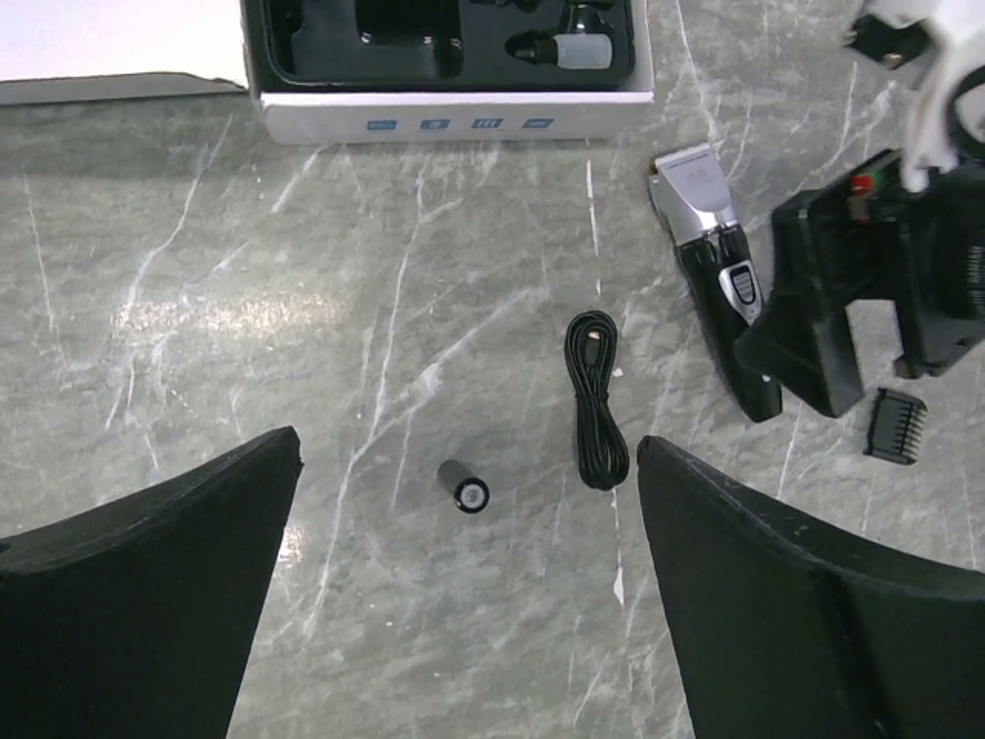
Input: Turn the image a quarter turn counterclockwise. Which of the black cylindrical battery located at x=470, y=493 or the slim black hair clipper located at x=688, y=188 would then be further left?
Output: the slim black hair clipper
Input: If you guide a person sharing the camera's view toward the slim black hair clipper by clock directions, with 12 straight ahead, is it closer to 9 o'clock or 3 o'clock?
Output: 3 o'clock
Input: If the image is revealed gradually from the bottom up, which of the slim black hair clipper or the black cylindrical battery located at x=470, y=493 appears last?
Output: the slim black hair clipper
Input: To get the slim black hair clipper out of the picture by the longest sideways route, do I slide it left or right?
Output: left
